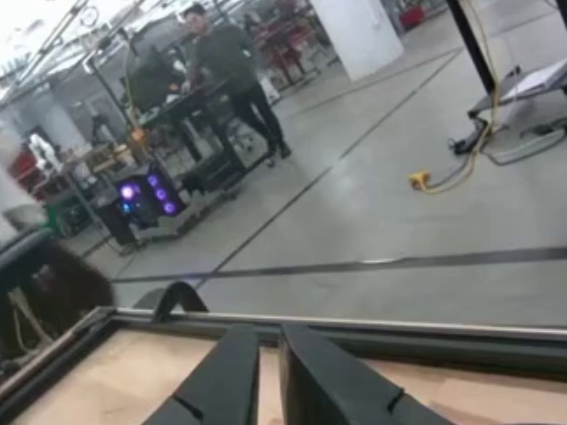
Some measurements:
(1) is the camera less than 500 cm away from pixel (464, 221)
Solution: Yes
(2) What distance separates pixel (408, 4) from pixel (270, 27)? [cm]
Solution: They're about 165.4 cm apart.
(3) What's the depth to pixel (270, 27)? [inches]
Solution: Roughly 223.5 in from the viewpoint.
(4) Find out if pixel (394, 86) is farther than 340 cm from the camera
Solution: Yes
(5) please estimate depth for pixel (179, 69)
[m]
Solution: 5.059 m from the camera.
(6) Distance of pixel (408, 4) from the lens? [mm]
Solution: Estimated at 6367 mm.
